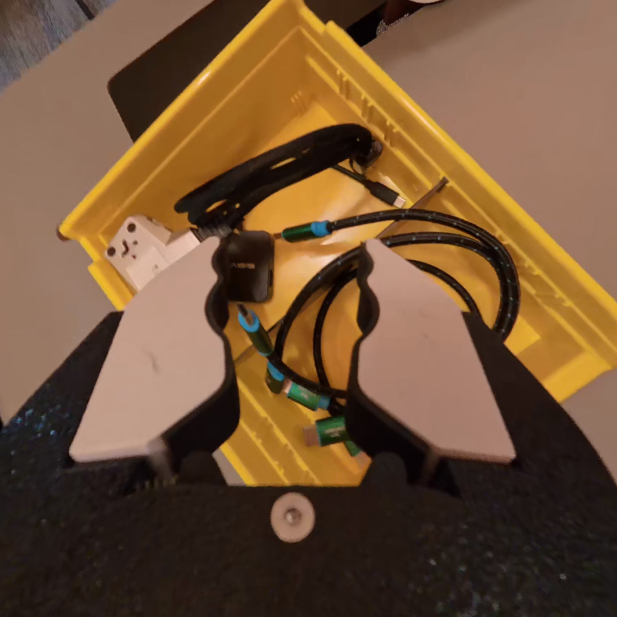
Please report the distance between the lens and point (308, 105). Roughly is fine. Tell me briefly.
It's 29 cm away.

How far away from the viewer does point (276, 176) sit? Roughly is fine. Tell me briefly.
I'd say 21 cm.

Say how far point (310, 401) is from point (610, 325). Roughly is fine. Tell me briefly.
Roughly 19 cm in a straight line.

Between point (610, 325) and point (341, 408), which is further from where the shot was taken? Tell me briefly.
Point (341, 408) is further away.

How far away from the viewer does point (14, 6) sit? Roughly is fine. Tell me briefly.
That's 109 cm.

